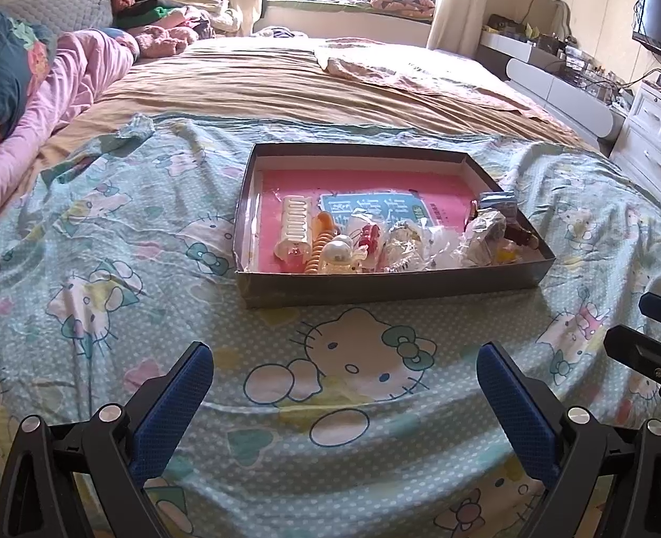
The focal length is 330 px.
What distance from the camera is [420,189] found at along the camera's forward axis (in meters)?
0.400

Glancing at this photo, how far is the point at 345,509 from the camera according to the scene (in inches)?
6.02

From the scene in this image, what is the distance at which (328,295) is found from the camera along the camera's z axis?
25.1cm

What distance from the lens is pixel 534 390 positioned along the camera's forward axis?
0.077 meters

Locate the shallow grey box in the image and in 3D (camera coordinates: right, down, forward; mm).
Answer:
(386, 284), at (43, 12, 249)

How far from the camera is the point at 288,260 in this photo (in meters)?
0.265

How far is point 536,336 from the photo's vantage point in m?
0.249

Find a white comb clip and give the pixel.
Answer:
(294, 227)

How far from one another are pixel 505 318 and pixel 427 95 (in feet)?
2.256

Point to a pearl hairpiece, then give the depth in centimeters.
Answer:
(337,250), 24.6 centimeters

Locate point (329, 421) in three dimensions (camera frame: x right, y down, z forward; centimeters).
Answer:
(-0.1, 9.7, 19.2)

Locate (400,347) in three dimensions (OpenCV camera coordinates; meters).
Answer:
(0.052, 0.059, 0.236)

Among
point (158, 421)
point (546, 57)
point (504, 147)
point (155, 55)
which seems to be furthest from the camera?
point (546, 57)

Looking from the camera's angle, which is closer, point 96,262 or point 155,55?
point 96,262

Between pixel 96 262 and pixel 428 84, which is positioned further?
pixel 428 84

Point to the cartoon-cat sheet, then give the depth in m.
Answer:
(131, 301), 0.240 m

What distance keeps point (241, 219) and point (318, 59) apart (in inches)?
37.24

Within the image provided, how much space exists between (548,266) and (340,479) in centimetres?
27.4

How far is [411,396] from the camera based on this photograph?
0.671 feet

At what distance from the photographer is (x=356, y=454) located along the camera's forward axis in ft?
0.579

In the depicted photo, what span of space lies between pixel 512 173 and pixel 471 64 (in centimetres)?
141.1
